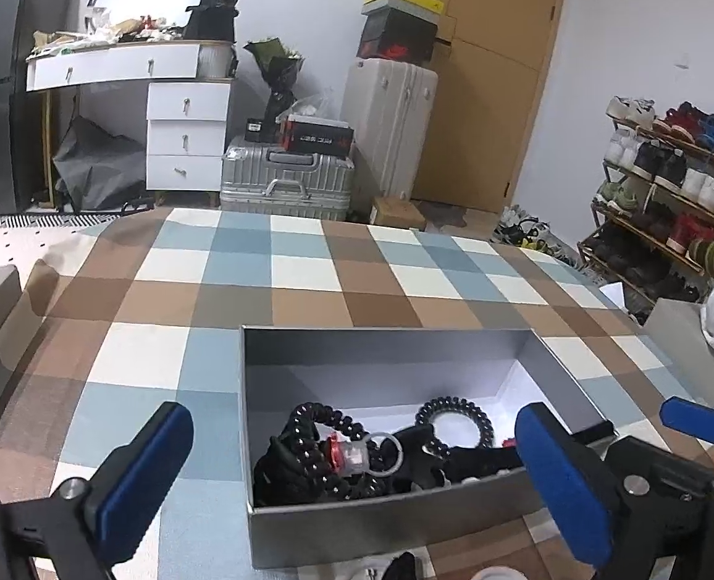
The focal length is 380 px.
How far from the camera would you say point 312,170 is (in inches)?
51.62

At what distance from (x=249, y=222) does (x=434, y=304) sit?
0.806 feet

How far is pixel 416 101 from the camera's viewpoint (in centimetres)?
143.8

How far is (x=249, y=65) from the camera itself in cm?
158.7

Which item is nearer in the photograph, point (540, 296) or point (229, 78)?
point (540, 296)

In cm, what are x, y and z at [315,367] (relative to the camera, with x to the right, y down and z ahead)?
(-2.2, 4.2, 20.2)

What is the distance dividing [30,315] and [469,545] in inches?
13.37

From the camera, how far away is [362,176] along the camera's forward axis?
1566 millimetres

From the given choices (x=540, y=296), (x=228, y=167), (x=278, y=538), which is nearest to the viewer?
(x=278, y=538)

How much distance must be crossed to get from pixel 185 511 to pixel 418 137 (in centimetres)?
162.1

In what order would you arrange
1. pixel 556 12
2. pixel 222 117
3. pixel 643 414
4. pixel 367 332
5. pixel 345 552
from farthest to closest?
pixel 556 12 → pixel 222 117 → pixel 643 414 → pixel 367 332 → pixel 345 552

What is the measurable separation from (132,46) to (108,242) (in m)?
1.310

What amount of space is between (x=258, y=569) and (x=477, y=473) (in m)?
0.111

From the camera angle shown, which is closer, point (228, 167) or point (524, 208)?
point (228, 167)

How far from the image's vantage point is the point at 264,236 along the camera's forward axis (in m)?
0.425

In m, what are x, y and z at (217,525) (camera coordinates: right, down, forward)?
(-0.067, 0.112, 0.147)

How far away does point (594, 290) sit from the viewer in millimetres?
514

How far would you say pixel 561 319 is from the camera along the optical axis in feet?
1.319

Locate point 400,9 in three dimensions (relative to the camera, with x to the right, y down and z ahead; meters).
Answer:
(0.189, -1.205, 1.302)

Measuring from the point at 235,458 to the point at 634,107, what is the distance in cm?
177.4

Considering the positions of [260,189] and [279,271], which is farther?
[260,189]

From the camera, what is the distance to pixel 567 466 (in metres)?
0.073

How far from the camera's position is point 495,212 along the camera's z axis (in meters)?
2.415
